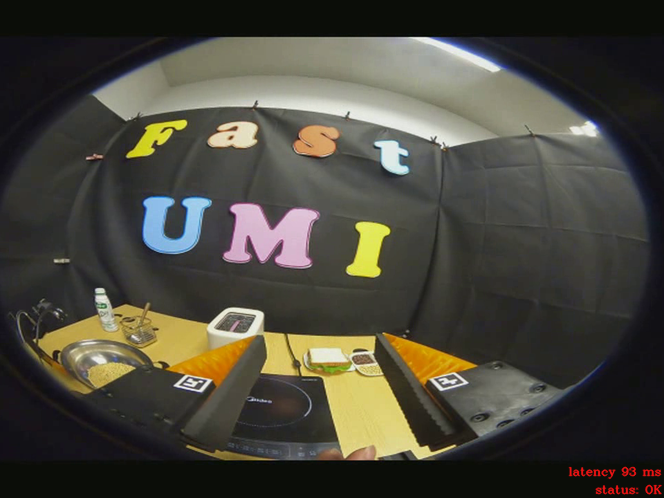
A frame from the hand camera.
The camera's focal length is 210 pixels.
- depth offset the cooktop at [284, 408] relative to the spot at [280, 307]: -507mm.
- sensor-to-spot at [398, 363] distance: 92mm.
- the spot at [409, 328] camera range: 901mm.
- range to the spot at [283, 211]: 774mm.
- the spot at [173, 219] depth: 693mm.
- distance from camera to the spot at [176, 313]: 692mm.
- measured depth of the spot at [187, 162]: 691mm.
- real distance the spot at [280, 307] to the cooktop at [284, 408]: 527mm.
